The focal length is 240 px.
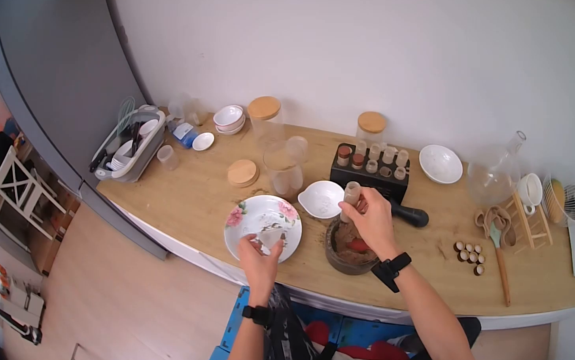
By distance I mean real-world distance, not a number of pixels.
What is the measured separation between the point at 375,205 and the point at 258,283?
25.6cm

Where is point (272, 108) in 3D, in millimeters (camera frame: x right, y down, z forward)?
(-49, -213, 705)

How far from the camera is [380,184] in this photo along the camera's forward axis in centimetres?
59.7

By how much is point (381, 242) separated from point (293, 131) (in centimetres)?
55.1

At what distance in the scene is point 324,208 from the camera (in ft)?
2.16

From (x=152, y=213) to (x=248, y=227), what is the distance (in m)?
0.34

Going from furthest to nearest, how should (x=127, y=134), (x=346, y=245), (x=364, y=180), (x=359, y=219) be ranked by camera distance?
1. (x=127, y=134)
2. (x=364, y=180)
3. (x=346, y=245)
4. (x=359, y=219)

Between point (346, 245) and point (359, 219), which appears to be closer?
point (359, 219)

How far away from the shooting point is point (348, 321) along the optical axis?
965 mm

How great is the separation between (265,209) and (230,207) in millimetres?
113

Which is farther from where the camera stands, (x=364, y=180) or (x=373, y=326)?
(x=373, y=326)

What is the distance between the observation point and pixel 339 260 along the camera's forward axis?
0.48 metres

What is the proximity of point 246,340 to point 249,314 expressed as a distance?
0.05 metres

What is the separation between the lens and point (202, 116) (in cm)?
93.0

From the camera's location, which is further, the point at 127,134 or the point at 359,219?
the point at 127,134

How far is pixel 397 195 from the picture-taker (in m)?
0.60

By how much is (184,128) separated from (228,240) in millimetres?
496

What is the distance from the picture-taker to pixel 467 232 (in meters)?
0.53

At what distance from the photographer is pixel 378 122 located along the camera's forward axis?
65.0 cm

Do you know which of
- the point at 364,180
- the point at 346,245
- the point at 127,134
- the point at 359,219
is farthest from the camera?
the point at 127,134

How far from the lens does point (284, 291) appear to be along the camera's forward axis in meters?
0.64

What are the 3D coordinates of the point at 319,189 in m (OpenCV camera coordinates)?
(0.088, 0.025, 0.658)

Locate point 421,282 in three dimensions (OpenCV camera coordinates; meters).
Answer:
(0.204, 0.167, 0.318)
